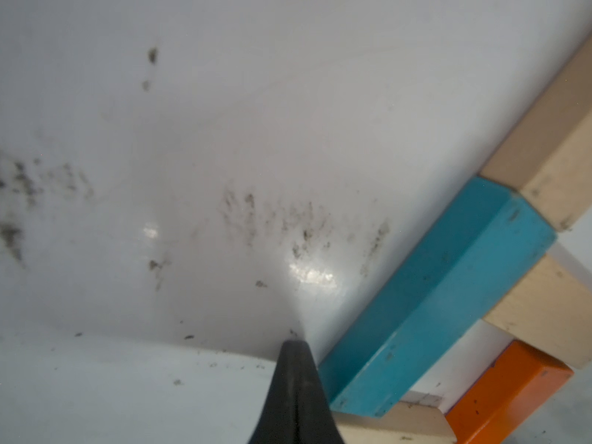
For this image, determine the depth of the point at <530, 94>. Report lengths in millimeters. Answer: I'd estimate 70mm.
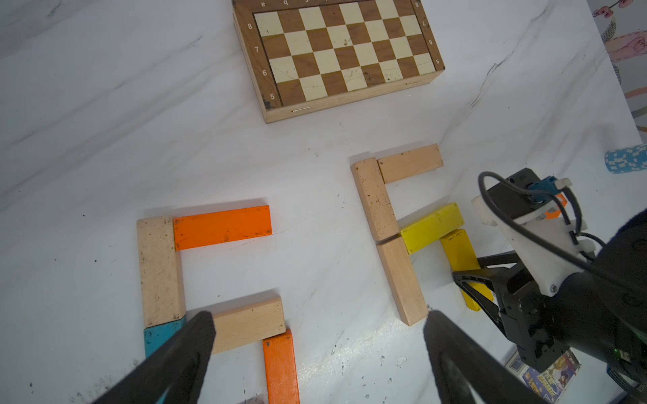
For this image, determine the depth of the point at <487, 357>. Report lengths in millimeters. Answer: I'd estimate 69mm.
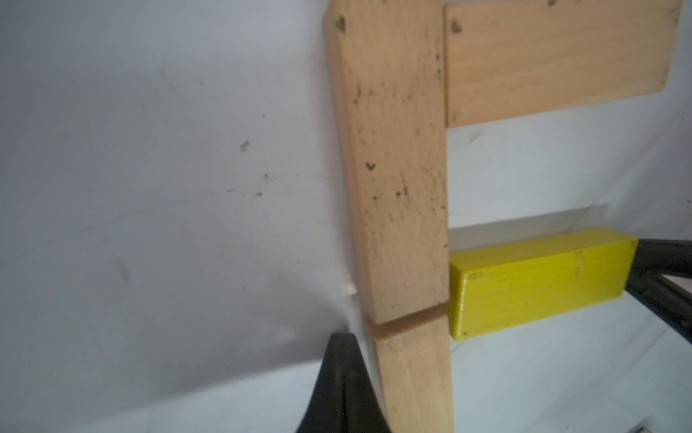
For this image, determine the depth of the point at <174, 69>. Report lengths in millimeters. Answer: I'd estimate 61mm.
